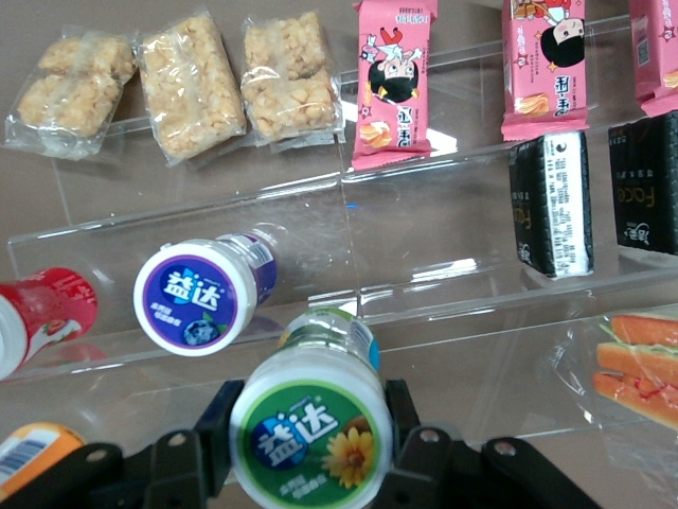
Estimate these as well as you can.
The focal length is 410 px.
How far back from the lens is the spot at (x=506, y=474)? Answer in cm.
Roughly 9.0 centimeters from the viewpoint.
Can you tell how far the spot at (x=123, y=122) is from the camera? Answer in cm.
The spot at (x=123, y=122) sits about 33.1 centimeters away.
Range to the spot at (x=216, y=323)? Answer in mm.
It's 190 millimeters away.
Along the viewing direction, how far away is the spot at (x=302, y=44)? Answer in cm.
Around 30.6 centimeters.
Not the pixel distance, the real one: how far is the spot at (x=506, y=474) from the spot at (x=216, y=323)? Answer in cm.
My estimate is 13.9 centimeters.
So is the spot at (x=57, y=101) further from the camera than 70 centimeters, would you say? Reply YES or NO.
NO
